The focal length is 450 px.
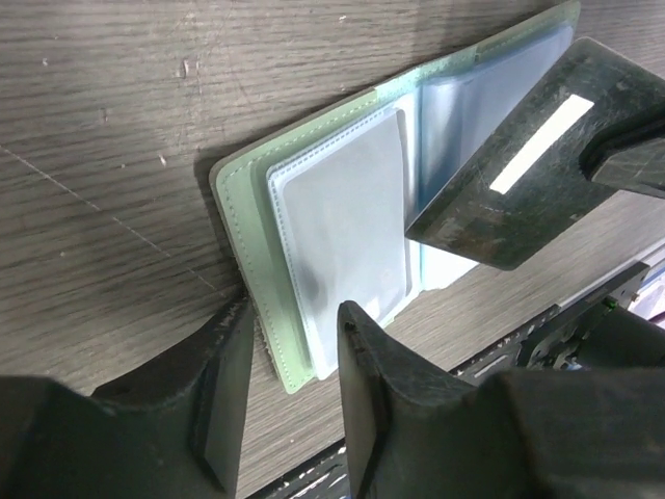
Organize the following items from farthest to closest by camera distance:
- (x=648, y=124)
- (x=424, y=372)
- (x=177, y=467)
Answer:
(x=648, y=124)
(x=424, y=372)
(x=177, y=467)

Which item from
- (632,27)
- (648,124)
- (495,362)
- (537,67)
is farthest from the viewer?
(495,362)

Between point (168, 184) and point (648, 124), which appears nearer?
point (168, 184)

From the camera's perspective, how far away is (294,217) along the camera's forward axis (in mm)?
135

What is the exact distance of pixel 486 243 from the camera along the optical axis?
0.568 ft

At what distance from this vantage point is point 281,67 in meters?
0.117

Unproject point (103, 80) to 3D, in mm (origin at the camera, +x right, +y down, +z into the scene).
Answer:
(-49, -36, 92)

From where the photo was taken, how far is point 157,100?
10.1cm

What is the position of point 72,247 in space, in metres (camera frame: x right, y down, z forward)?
(-0.063, 0.000, 0.104)

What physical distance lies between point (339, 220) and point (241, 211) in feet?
0.118

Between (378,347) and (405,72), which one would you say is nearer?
(378,347)

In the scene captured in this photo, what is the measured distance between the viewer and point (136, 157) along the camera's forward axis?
104 millimetres

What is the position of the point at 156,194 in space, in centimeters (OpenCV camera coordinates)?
(-4.5, -1.4, 11.1)

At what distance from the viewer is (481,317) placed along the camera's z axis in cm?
28.2

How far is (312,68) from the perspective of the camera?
123mm

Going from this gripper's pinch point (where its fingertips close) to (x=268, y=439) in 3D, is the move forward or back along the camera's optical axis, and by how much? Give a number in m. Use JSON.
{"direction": "forward", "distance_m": 0.050}

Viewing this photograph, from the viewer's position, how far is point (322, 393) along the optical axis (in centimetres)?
20.9

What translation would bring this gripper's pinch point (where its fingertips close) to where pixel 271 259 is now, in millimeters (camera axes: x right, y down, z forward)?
(-6, -16, -9)

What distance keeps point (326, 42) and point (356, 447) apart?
105mm

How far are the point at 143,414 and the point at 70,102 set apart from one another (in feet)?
0.237

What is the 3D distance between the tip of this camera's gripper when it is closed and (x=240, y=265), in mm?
25

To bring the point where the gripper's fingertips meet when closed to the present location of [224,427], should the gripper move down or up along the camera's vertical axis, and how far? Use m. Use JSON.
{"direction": "down", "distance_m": 0.022}

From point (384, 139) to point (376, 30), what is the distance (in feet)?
0.105

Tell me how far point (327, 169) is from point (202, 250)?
0.145 feet

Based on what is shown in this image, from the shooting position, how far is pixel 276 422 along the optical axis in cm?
19.7

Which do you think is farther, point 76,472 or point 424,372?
point 424,372

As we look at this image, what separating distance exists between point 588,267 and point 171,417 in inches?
15.11
